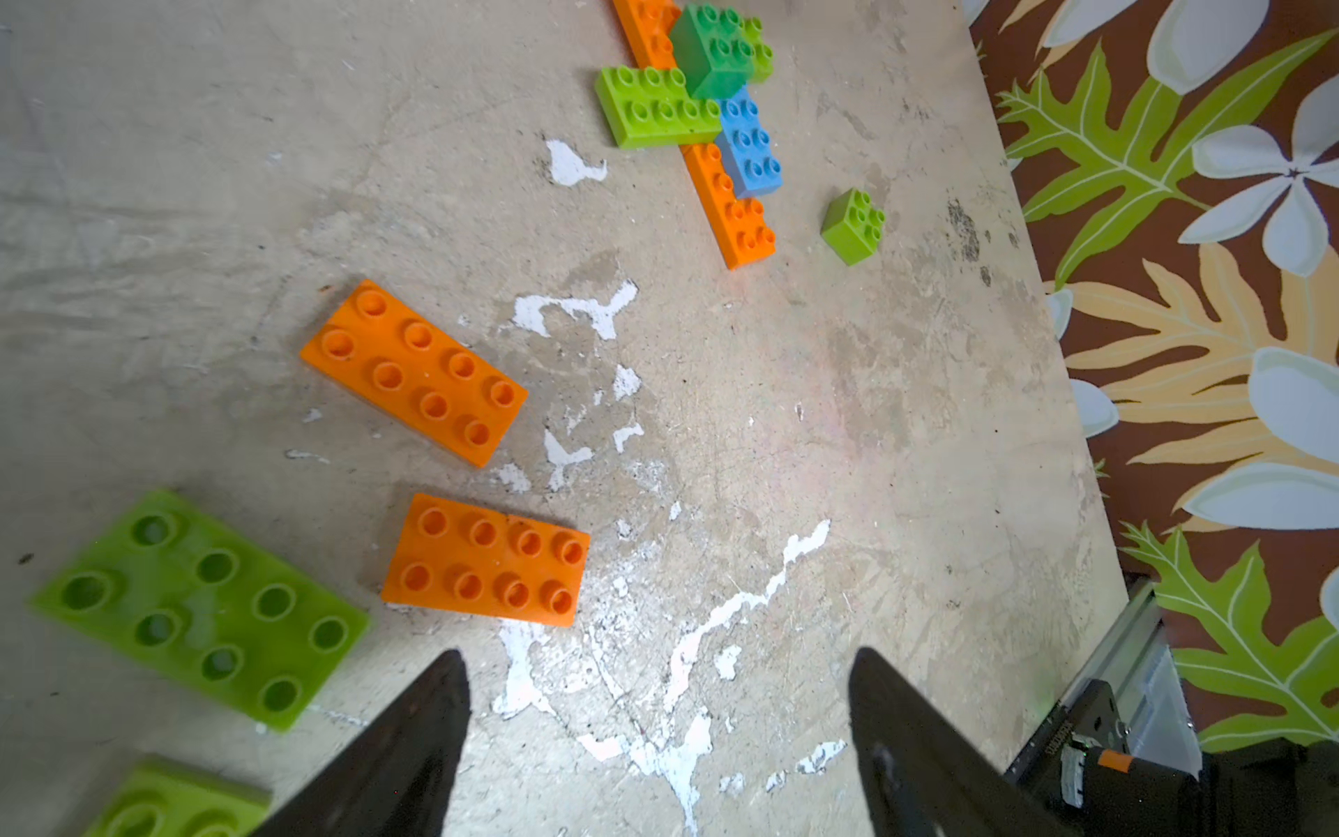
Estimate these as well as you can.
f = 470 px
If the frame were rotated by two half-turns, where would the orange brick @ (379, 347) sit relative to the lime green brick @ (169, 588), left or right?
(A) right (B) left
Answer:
A
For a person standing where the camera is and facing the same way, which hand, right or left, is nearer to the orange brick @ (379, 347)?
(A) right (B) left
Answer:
B
